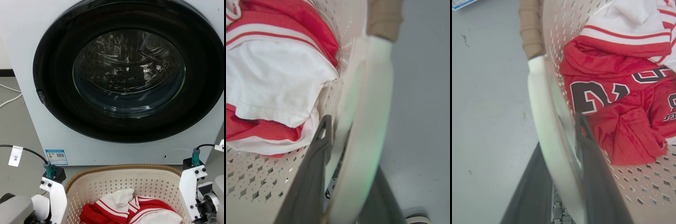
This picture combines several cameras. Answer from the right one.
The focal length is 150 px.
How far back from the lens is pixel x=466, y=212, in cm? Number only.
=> 50.6
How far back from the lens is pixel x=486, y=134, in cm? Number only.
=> 48.1
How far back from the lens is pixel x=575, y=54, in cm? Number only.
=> 19.1
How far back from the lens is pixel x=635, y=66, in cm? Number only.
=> 19.6
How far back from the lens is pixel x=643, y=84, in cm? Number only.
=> 20.2
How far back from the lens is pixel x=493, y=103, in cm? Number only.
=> 47.4
